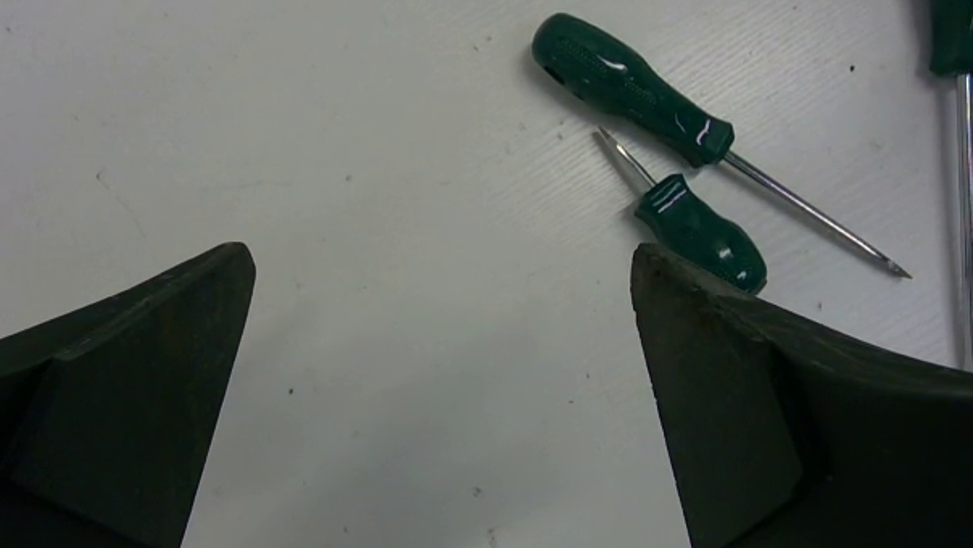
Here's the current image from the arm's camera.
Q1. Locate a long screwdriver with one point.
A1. (635, 91)

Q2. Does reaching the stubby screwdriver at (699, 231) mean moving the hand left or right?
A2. Right.

